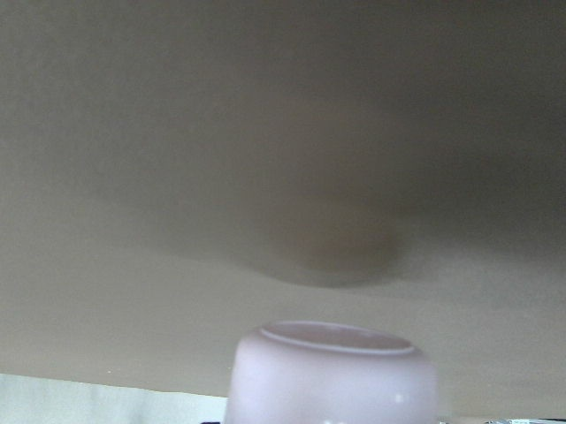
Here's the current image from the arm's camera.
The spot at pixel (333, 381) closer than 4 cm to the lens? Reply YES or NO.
NO
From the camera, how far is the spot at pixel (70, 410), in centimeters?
approximately 112.1 cm
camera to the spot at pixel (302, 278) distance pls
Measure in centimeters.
approximately 13.6 cm
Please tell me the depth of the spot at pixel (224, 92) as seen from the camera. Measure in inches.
approximately 2.5 in
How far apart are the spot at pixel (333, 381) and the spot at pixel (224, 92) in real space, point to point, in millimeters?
approximately 61 mm
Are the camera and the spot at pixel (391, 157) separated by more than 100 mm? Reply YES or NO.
NO
